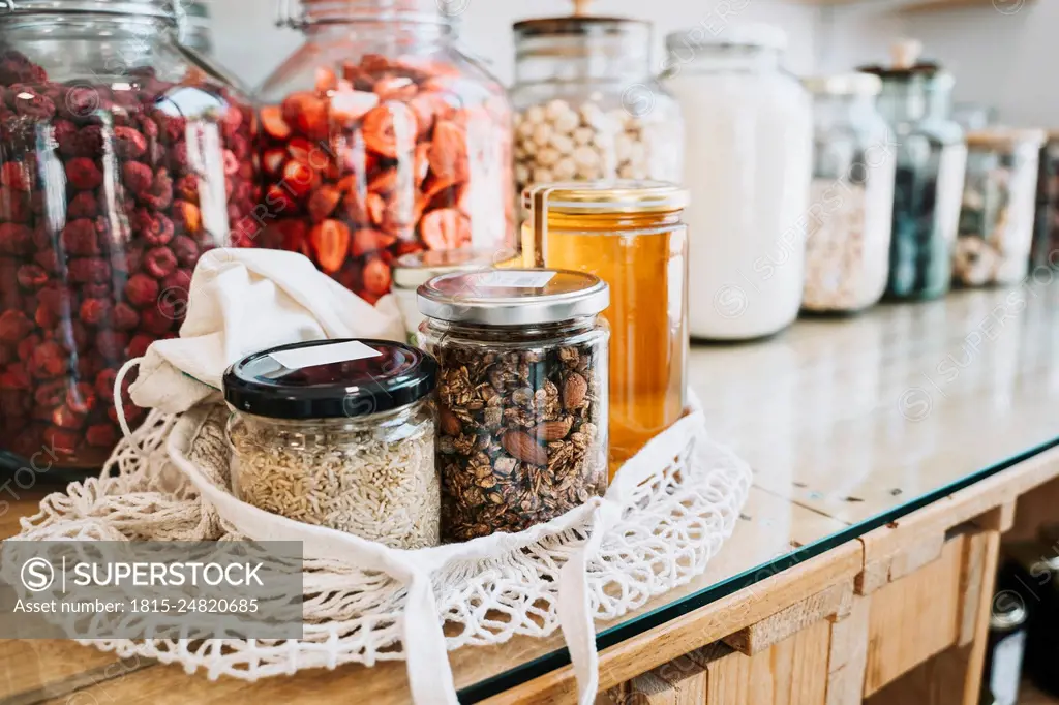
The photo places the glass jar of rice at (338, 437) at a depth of 18.4 inches.
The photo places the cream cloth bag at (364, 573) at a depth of 19.1 inches.
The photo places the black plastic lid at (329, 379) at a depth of 18.7 inches.
